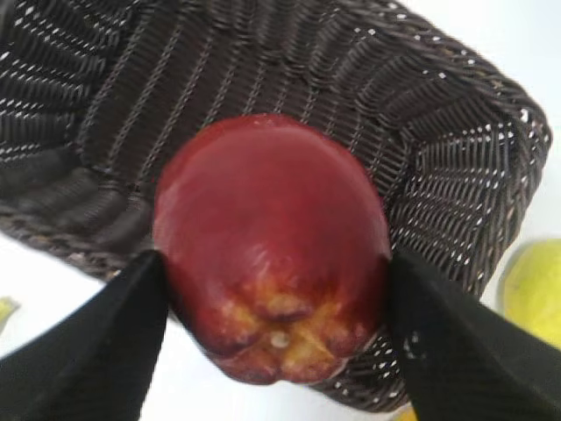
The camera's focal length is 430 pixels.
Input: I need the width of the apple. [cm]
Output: Close to 6.0cm.
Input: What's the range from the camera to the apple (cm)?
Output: Roughly 9.6cm.
